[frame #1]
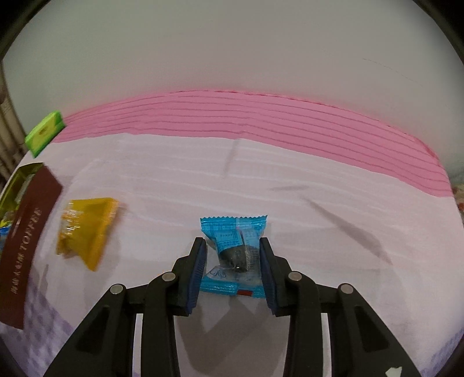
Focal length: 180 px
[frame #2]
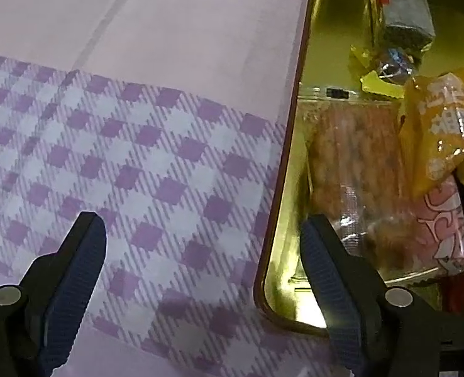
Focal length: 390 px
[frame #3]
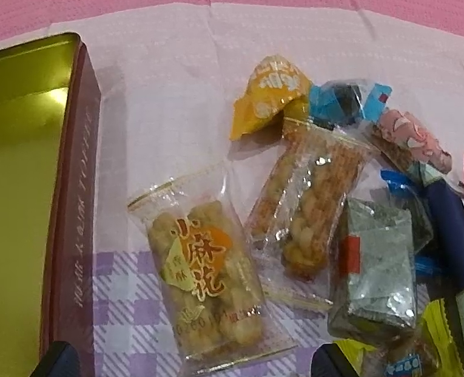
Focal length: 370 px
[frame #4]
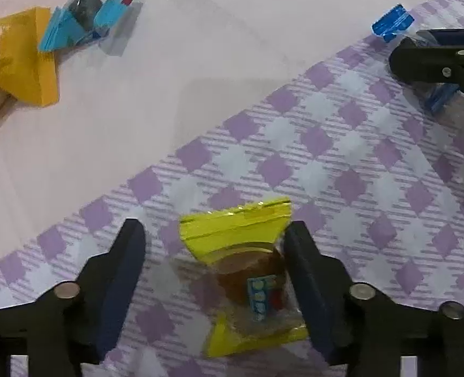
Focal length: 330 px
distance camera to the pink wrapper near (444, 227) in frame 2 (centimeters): 15.7
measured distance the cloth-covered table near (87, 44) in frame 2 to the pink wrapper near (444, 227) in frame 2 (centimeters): 25.1
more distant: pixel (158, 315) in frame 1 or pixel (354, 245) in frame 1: pixel (354, 245) in frame 1
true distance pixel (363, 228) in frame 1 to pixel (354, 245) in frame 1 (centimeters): 2.5
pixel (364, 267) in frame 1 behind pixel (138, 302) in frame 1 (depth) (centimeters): 6.7
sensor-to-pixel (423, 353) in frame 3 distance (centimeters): 13.9
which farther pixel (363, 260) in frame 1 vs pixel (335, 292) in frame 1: pixel (363, 260) in frame 1
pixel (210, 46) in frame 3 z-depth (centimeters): 28.0
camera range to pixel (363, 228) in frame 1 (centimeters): 14.8
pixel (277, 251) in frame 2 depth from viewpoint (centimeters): 15.4
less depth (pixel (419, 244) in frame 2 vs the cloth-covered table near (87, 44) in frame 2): pixel (419, 244) in frame 2
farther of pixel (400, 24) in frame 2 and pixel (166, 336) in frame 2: pixel (400, 24) in frame 2
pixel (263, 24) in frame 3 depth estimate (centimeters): 30.2
